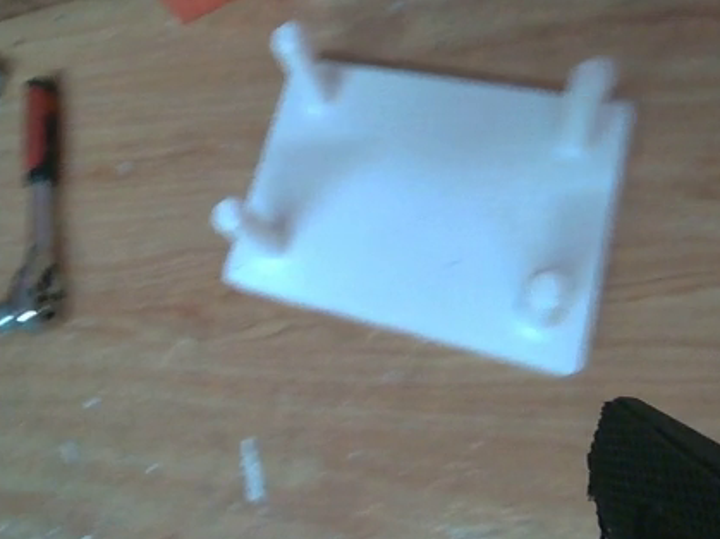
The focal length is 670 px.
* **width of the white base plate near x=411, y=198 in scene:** 15.9 cm
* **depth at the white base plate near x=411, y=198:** 30.5 cm
